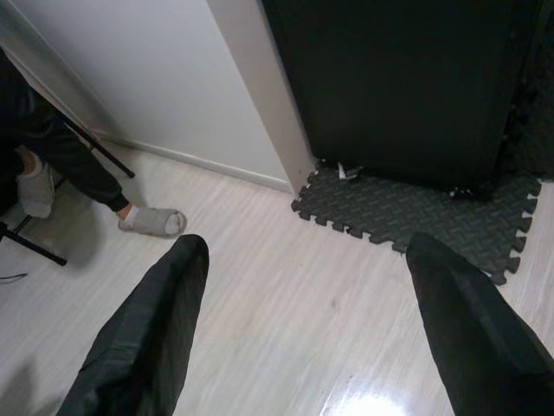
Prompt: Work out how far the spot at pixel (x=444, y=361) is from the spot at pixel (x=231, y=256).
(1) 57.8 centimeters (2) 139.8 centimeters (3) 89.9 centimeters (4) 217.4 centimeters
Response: 3

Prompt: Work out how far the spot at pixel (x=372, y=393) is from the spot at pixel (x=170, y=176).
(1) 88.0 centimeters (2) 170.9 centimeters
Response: 1

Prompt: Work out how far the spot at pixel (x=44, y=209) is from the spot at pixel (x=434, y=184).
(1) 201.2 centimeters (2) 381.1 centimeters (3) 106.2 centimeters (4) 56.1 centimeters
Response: 3

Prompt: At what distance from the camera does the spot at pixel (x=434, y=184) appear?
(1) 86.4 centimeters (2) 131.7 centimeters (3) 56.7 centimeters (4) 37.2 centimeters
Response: 1

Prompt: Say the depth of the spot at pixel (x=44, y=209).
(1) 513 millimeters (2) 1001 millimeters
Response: 2

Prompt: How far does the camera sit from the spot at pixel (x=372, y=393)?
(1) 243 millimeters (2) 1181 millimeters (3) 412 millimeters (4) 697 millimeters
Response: 4

